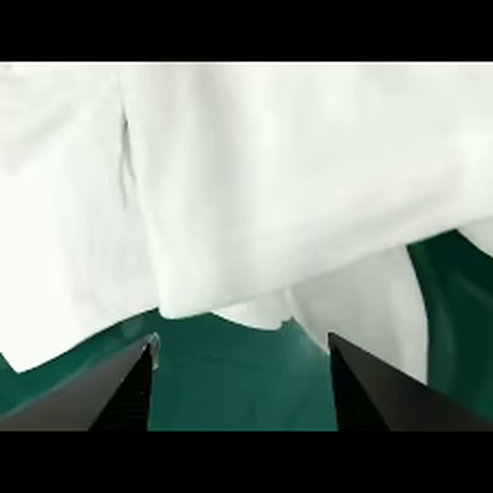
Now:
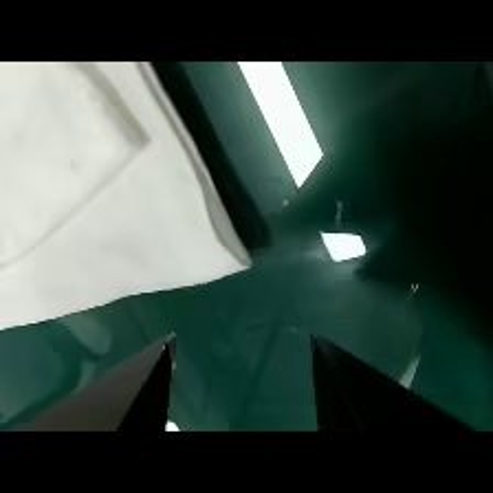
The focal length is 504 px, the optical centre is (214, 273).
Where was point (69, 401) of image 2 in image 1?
on the gripper
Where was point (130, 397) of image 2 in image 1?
on the gripper
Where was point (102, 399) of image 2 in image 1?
on the gripper
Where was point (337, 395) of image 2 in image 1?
on the gripper
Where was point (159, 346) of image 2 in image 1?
on the gripper
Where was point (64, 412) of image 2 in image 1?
on the gripper
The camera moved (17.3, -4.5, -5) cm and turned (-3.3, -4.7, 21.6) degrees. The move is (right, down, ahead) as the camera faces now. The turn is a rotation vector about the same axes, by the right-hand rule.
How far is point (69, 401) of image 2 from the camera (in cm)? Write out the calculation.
Match in image 1: it moves with the camera, so can't triangulate
Depth by eye ≈ 11.6 cm
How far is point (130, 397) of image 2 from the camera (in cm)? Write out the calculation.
Match in image 1: it moves with the camera, so can't triangulate
Depth by eye ≈ 12.0 cm
